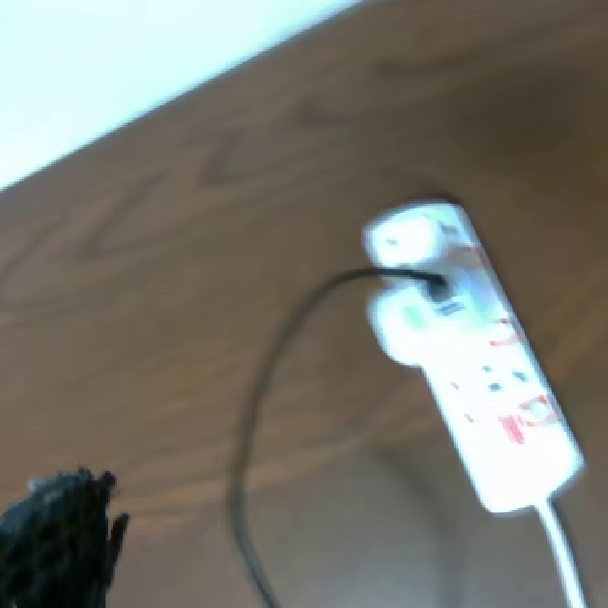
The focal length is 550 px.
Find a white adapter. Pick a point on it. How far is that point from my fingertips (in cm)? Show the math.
Where the fingertips would meet: at (356, 502), depth ~ 9.5 cm
White adapter: at (448, 331), depth ~ 32.9 cm
Forward = object depth - fingertip depth = 32.9 - 9.5 = 23.4 cm
Right of the fingertips ~ 5.4 cm
Down from the fingertips ~ -1.7 cm
Total distance = sqrt(forward**2 + right**2 + down**2) = sqrt(23.4**2 + 5.4**2 + (-1.7)**2) = 24.1 cm
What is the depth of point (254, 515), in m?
0.393
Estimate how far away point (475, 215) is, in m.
0.401
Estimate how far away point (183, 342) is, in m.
0.439
